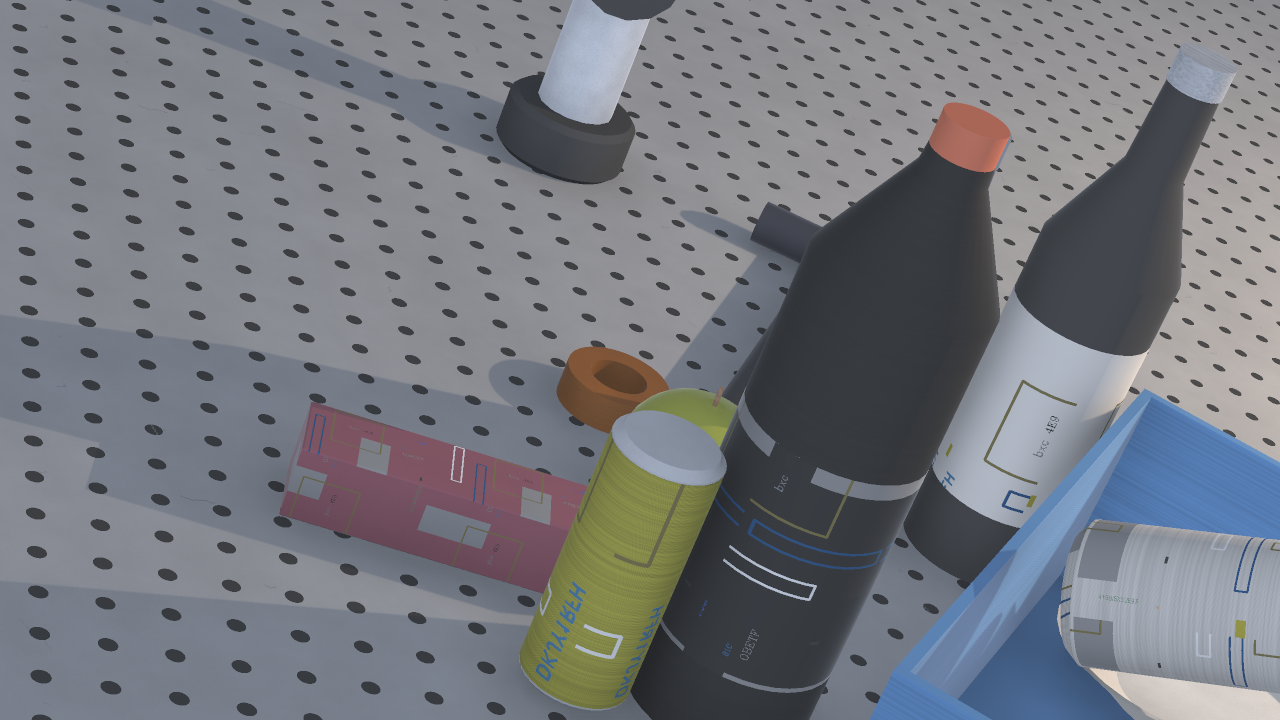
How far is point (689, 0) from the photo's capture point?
211.3 centimetres

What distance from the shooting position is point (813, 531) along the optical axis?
124.7 cm

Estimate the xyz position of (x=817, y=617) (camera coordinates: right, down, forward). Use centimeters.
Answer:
(7.8, 11.3, 127.2)

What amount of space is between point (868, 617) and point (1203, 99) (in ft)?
1.003

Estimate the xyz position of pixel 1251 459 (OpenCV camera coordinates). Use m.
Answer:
(0.315, 0.051, 1.491)

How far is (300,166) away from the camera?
166.1 cm

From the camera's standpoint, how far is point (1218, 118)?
7.564 feet

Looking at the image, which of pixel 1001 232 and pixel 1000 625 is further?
pixel 1001 232

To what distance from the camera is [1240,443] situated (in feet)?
4.899

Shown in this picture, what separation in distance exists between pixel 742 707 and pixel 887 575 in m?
0.225

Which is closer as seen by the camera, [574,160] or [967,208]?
[967,208]

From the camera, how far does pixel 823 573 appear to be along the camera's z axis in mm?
1259

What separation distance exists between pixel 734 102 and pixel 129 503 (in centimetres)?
76.7

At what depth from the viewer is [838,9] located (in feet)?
7.249

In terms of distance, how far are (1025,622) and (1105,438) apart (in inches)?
4.62

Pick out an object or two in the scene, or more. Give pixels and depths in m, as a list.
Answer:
- can (621, 560): 1.253 m

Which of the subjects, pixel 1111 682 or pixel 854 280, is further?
pixel 1111 682

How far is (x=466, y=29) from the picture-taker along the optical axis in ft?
6.296
